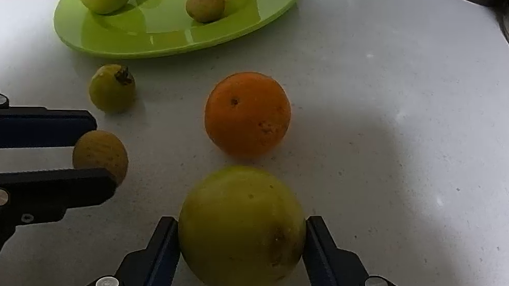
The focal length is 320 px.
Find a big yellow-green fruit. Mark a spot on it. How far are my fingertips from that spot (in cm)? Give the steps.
Where the fingertips would meet: at (243, 224), depth ~ 12.9 cm
Big yellow-green fruit: at (240, 219), depth ~ 9.6 cm
Forward = object depth - fingertip depth = 9.6 - 12.9 = -3.3 cm
Right of the fingertips ~ -0.1 cm
Down from the fingertips ~ -1.1 cm
Straight-line distance = sqrt(forward**2 + right**2 + down**2) = sqrt((-3.3)**2 + (-0.1)**2 + (-1.1)**2) = 3.5 cm
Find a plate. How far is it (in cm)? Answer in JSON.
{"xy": [151, 26], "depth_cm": 22.8}
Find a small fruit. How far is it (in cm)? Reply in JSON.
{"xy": [111, 91], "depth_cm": 16.9}
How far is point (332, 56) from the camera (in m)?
0.208
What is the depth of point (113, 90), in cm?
16.9
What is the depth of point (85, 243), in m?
0.138
